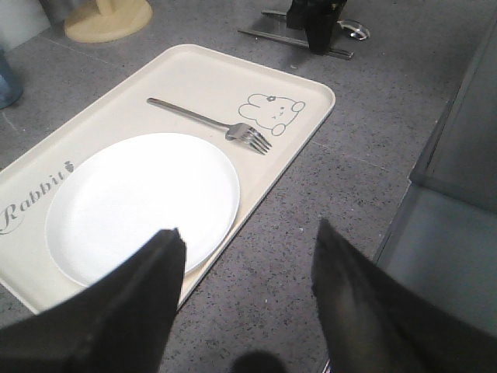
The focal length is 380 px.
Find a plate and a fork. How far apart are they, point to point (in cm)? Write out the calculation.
Plate: pixel (151, 183), depth ≈ 40.0 cm
Fork: pixel (242, 132), depth ≈ 43.9 cm
Difference across the image ≈ 11.1 cm
Depth difference = 43.9 - 40.0 = 3.9 cm
Straight-line distance = √(difference across the image² + depth difference²) = √(11.1² + 3.9²) = 11.8 cm
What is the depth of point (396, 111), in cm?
44.8
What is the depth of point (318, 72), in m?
0.511
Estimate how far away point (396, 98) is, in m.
0.463
